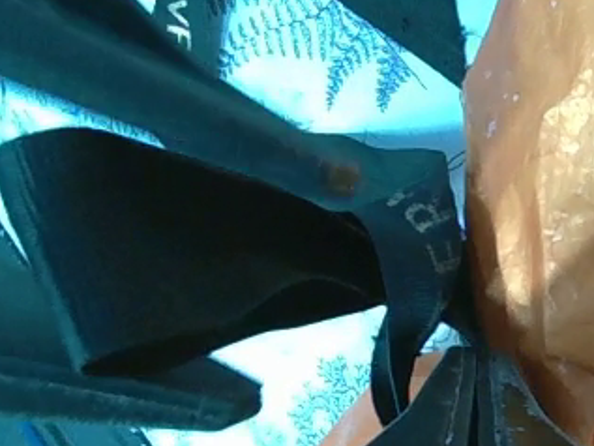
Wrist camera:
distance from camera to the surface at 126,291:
0.106 meters
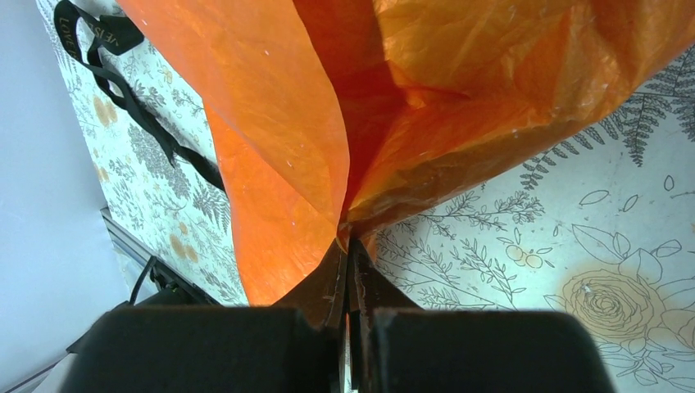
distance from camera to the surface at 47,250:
0.647 meters
